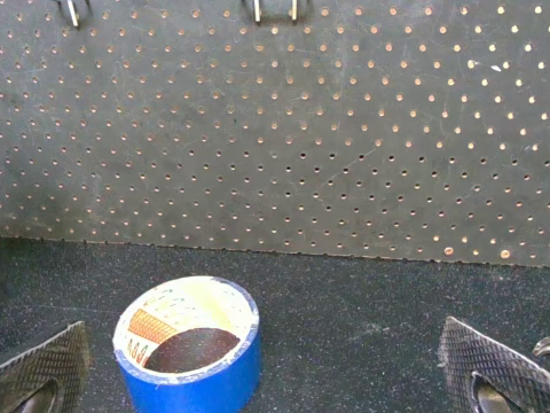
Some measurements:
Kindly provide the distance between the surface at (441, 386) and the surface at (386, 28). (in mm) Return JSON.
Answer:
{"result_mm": 258}
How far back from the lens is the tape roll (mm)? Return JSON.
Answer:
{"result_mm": 280}
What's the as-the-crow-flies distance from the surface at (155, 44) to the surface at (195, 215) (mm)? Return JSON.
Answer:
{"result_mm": 157}
